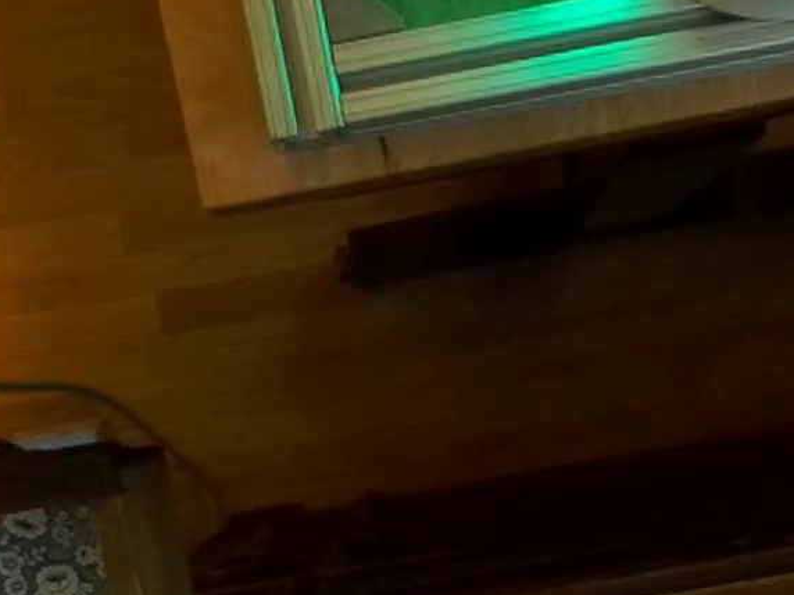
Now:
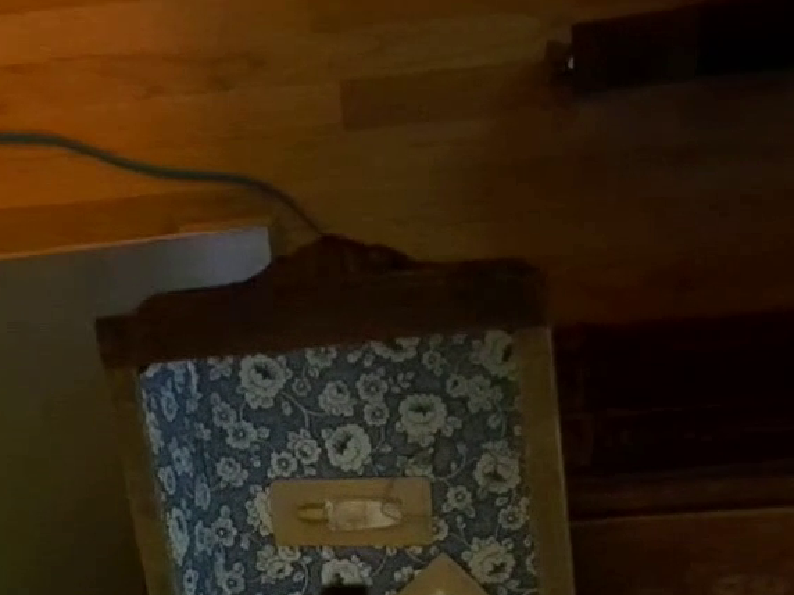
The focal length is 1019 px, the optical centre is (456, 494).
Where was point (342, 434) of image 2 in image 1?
out of view
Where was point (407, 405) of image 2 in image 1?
[43, 576]
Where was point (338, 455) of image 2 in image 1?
out of view
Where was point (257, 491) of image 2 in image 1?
out of view
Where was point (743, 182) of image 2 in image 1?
[528, 354]
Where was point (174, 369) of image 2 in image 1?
out of view
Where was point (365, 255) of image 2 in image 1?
out of view
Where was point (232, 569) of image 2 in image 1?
out of view
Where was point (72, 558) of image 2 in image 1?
out of view
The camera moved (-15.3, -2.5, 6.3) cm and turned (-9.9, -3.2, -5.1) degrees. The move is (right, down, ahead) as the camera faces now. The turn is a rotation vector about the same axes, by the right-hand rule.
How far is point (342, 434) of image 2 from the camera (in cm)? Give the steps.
In image 1: out of view, so can't triangulate
Depth ≈ 45.6 cm
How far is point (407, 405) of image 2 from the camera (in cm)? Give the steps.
In image 1: (43, 576)
Lens distortion: small
With the camera's turn undone = (43, 576) rotated by (9.9, 3.2, 5.1) degrees = (109, 366)
Parallax in x = 109 − 407 = -298 px
Pixels from centre = 109 − 456 = -347 px
Depth = (focal length × move right − pixels from centre × move ahead) ÷ parallax = (1019 × (-15.3) − (-347) × 6.3) ÷ (-298) = (-15590.7 − (-2186.1)) ÷ (-298) = -13404.6 ÷ (-298) = 45.0 cm
